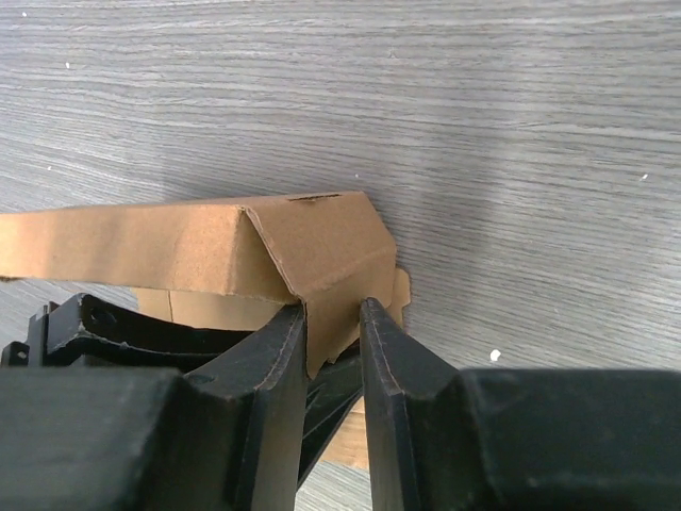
From where this photo was taken, how far away is the paper box at <160, 249>? A rough figure will do.
=> 12 cm
Say the depth of the spot at pixel <145, 150>. A rough figure will do.
=> 24 cm
Give the depth of the spot at pixel <449, 200> relative to the camera. A rough figure will do.
=> 17 cm
Let me know the depth of the spot at pixel <322, 445>. A rough figure will do.
=> 17 cm
Find the distance between the spot at pixel <544, 322> and the camera. A rough figure will do.
=> 16 cm
Camera-wise, the spot at pixel <350, 158> or the spot at pixel <76, 397>, which is closer?
=> the spot at pixel <76, 397>
Give me the range from the camera to the spot at pixel <585, 19>. A rough figure will do.
=> 14 cm
